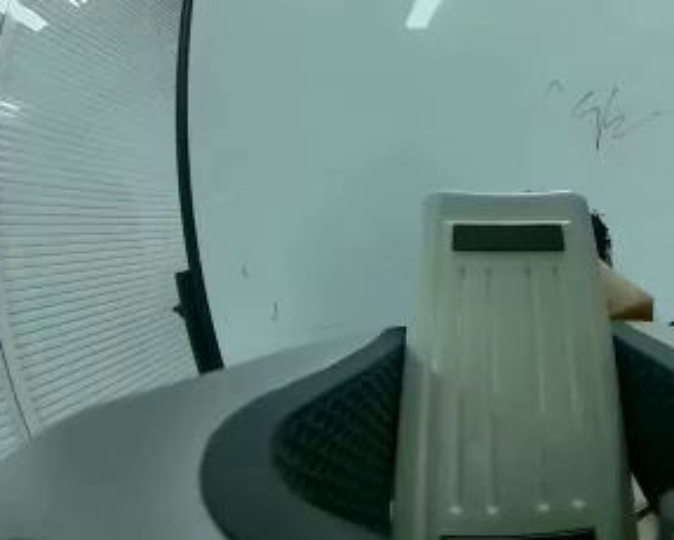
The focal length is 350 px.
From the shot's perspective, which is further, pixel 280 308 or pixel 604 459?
pixel 280 308

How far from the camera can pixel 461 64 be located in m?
0.527

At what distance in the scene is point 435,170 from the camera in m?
0.556

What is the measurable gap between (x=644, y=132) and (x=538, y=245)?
712 mm

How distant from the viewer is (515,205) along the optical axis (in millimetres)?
99

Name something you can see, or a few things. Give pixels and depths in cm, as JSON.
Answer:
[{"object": "eraser", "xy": [506, 390], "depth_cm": 9.4}, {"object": "whiteboard", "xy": [426, 132], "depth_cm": 55.1}]

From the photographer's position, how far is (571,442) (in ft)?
0.277

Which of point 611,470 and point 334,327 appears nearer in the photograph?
point 611,470

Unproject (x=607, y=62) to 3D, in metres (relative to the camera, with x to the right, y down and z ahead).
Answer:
(0.517, -0.405, 0.480)

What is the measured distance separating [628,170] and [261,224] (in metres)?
0.678

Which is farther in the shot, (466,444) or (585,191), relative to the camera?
(585,191)

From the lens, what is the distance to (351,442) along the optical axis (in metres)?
0.097

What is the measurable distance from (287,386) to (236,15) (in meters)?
0.697

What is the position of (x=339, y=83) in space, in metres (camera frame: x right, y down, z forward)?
(-0.014, -0.305, 0.561)

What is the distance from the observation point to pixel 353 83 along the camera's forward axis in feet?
1.830

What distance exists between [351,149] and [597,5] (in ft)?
2.048

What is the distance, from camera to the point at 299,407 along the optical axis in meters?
0.081

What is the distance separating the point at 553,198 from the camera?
0.095m
